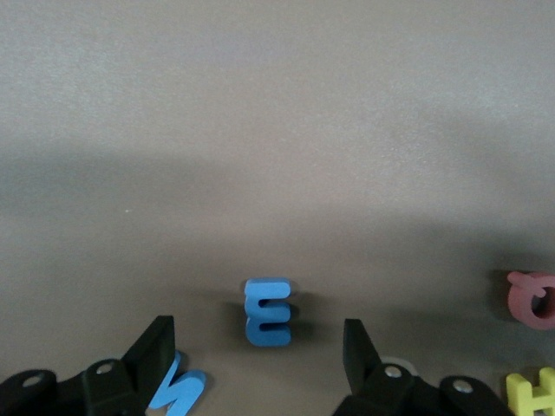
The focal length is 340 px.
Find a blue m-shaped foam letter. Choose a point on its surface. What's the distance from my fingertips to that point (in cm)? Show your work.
Where the fingertips would meet: at (259, 338), depth ≈ 16.4 cm
Blue m-shaped foam letter: at (269, 329), depth ≈ 18.0 cm
Ahead = object depth - fingertip depth = 18.0 - 16.4 = 1.6 cm
Right of the fingertips ≈ 0.4 cm
Down from the fingertips ≈ 0.1 cm
Distance = √(ahead² + right² + down²) = √(1.6² + 0.4² + 0.1²) = 1.7 cm
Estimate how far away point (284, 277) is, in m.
0.183
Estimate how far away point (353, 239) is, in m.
0.181
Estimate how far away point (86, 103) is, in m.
0.163
